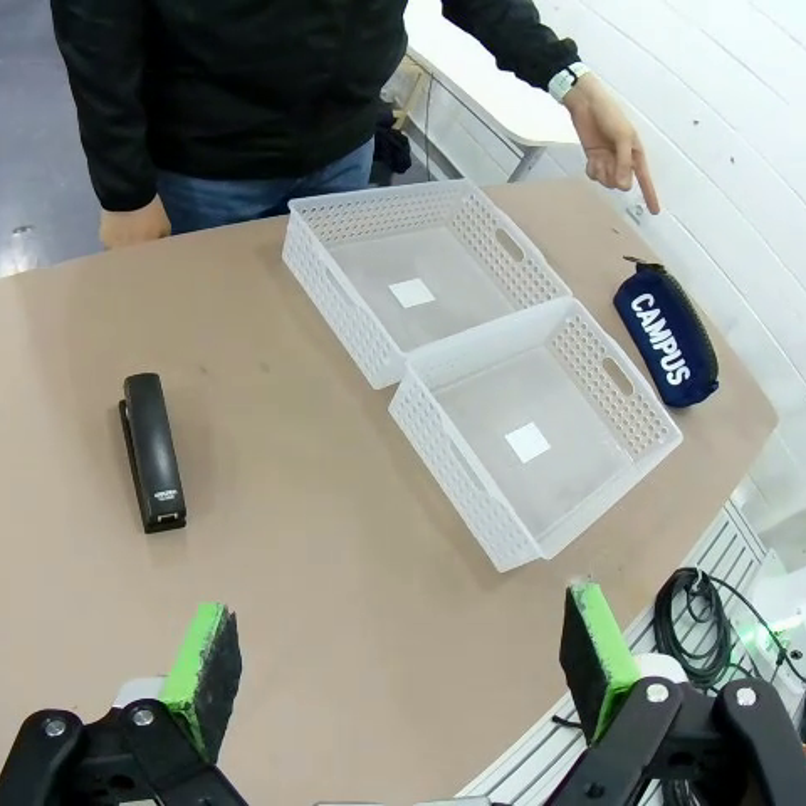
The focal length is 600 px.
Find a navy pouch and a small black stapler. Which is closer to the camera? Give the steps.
Navy pouch: pixel (664, 323), depth ~ 75.8 cm
Small black stapler: pixel (145, 418), depth ~ 42.7 cm
Comparison: 42.7 < 75.8
Answer: small black stapler
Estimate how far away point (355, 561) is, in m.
0.494
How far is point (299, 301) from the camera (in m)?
0.614
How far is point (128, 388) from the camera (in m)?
0.435
